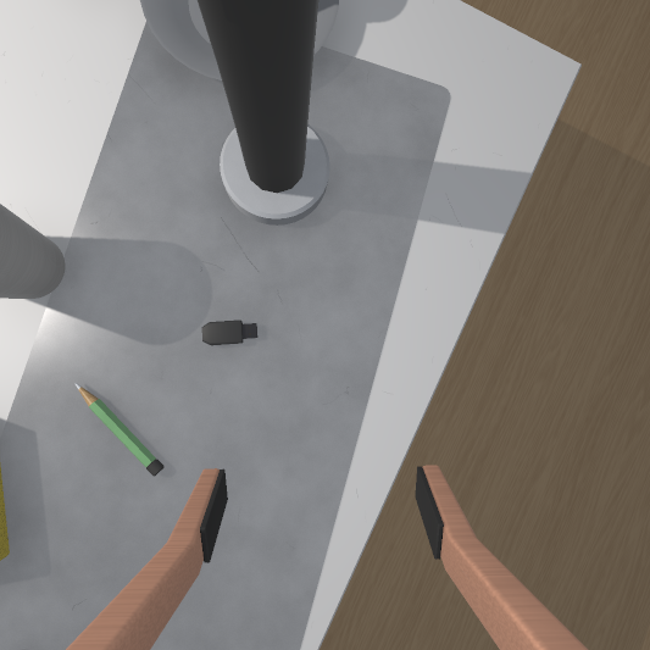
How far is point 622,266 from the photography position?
4.177 ft

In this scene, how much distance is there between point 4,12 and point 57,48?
53mm

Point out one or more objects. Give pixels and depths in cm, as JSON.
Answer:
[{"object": "plug", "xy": [228, 332], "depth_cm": 33.8}, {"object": "pencil", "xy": [121, 432], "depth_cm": 32.6}, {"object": "cup", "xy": [15, 255], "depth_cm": 26.7}]

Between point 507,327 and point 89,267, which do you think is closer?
point 89,267

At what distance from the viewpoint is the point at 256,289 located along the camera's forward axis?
35.2 cm

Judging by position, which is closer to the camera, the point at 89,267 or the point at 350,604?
the point at 89,267

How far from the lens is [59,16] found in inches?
13.96

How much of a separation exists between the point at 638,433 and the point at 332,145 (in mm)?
1355

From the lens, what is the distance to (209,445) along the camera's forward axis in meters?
0.340

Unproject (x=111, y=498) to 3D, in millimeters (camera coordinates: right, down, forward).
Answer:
(-169, 138, 331)

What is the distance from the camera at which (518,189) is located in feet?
1.238

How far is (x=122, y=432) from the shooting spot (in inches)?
12.83

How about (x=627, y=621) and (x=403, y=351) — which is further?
(x=627, y=621)

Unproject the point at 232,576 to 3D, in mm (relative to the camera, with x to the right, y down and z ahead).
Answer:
(-74, 201, 334)

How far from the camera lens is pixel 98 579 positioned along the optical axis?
0.326m

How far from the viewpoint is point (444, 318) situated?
36.4cm

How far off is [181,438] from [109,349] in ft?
0.305

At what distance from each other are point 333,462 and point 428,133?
29.9 centimetres
